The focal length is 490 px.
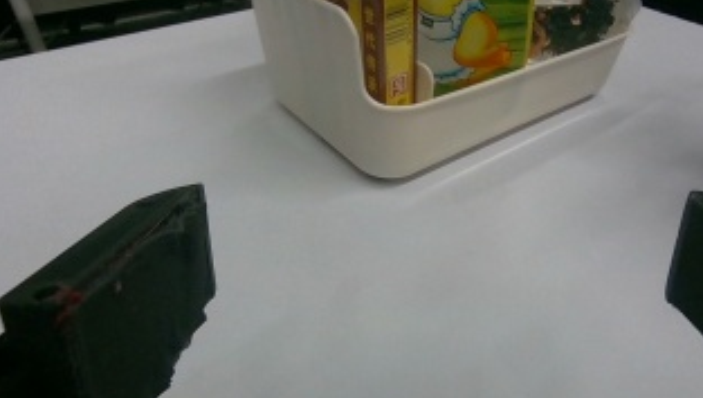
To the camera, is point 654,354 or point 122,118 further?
point 122,118

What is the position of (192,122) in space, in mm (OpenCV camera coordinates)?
(-98, -47, 311)

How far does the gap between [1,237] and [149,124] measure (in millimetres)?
104

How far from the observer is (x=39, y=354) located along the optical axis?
60 millimetres

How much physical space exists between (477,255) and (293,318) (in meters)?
0.087

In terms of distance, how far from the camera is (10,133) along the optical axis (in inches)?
11.79

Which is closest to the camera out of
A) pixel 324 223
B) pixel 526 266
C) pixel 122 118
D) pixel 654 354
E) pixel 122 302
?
pixel 122 302

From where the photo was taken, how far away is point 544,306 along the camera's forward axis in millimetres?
199

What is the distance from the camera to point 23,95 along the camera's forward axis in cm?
33.4

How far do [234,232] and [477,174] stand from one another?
133mm

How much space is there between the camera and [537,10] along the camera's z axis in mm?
301

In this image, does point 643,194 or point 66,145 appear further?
point 66,145

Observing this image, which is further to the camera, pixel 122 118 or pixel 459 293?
pixel 122 118

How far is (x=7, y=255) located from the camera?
225mm

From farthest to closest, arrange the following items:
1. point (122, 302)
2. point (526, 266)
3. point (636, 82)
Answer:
point (636, 82), point (526, 266), point (122, 302)

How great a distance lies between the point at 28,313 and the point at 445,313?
0.161m

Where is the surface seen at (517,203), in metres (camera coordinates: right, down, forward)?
(0.088, 0.002, 0.250)

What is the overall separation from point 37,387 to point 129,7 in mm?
2182

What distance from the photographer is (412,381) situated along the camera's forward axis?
17.5cm

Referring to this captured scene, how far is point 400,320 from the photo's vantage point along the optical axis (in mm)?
195

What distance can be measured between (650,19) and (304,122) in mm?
398

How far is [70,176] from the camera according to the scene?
0.269 meters

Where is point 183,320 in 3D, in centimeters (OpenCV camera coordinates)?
(-2.8, 2.0, 8.4)
